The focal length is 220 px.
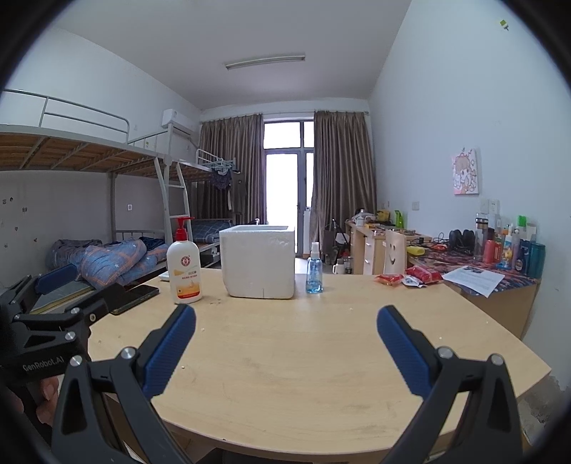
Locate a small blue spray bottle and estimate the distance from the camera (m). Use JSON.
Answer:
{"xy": [314, 270], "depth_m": 0.536}

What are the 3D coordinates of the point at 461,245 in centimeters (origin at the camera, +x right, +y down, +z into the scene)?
(99.8, 1.2, 94.6)

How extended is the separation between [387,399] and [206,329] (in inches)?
12.45

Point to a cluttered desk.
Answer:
[482,264]

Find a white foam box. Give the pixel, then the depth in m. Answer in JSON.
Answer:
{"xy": [258, 261], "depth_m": 0.489}

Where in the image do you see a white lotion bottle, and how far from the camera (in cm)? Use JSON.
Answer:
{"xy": [183, 266], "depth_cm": 44.1}

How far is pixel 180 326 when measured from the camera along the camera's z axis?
0.090 m

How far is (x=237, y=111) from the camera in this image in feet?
12.088

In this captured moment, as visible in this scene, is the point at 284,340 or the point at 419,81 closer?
the point at 284,340

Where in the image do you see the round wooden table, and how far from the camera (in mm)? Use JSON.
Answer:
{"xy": [303, 357], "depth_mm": 293}

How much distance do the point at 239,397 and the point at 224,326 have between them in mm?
177

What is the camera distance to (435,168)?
1.446 m

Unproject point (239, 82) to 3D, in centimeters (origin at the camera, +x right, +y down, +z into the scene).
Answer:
(-77.1, -268.1, 288.6)

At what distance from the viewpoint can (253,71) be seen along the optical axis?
8.478 ft

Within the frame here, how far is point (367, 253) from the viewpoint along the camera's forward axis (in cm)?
195.0

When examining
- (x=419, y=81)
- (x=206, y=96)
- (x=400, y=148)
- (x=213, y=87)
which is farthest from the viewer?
(x=206, y=96)

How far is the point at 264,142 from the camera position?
3828mm

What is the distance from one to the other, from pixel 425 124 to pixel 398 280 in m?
1.792

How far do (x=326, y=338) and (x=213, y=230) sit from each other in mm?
3273

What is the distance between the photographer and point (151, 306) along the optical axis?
1.381 feet

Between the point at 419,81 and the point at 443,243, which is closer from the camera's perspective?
the point at 443,243

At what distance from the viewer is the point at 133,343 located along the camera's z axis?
0.902ft

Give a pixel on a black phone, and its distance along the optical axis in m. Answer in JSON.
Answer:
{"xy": [136, 294], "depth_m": 0.441}
